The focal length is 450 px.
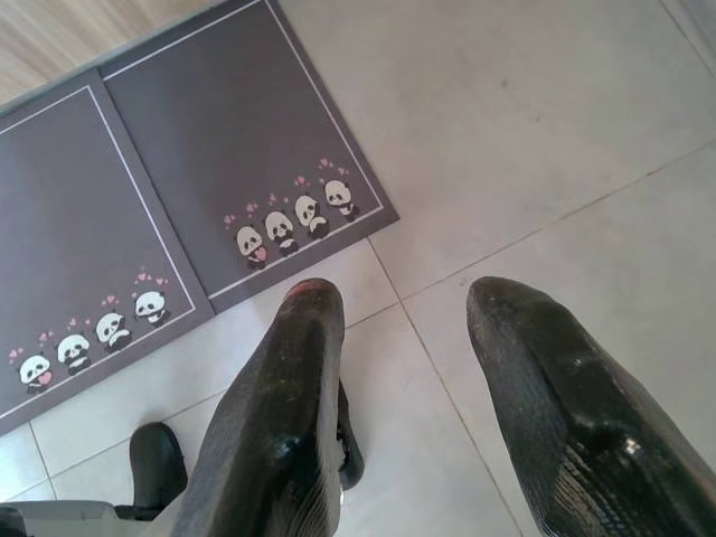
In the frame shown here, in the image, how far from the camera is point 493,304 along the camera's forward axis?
84 mm

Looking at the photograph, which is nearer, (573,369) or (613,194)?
(573,369)

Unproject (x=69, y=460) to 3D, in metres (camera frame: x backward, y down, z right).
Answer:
(-0.652, 0.293, -0.423)

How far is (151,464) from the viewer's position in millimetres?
620

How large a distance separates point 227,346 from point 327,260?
0.644 feet

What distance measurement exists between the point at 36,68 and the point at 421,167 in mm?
606

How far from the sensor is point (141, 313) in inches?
26.33

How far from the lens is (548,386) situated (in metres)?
0.063

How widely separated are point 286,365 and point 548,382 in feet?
0.124

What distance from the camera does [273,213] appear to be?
68.3 centimetres

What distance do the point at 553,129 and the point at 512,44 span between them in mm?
158

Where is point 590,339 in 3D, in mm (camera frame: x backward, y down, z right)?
(-69, 12, 37)

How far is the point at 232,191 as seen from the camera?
0.690m

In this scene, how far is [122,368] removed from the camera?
66.3cm

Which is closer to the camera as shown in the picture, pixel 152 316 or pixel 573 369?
pixel 573 369

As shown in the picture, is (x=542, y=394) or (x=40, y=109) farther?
(x=40, y=109)

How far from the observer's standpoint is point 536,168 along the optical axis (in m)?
0.680

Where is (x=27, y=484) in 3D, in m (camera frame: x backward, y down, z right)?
(-0.650, 0.328, -0.483)

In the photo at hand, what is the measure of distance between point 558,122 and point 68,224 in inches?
30.82

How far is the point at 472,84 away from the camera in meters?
0.706

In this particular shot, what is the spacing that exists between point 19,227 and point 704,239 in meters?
1.046
